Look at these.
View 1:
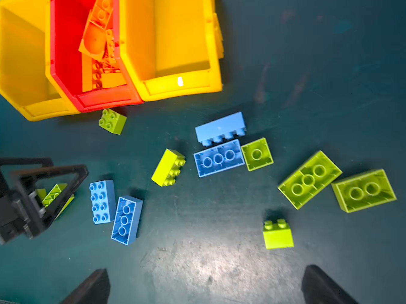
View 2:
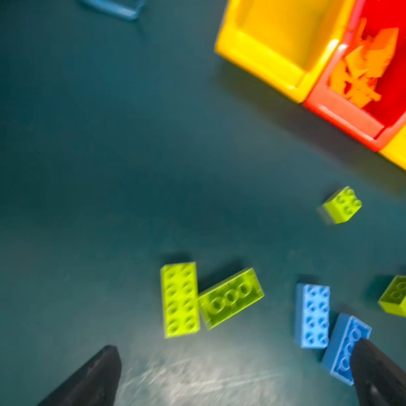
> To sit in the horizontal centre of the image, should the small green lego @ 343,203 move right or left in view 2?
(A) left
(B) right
(A)
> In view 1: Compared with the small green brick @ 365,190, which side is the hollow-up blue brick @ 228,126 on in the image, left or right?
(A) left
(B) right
(A)
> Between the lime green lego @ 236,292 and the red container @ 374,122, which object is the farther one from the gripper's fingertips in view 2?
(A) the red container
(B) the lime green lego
(A)
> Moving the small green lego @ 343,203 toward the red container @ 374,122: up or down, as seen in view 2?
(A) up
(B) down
(A)
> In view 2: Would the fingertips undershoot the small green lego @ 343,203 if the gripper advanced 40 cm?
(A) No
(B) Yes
(A)
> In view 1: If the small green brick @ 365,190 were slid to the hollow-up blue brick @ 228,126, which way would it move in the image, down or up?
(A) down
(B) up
(B)
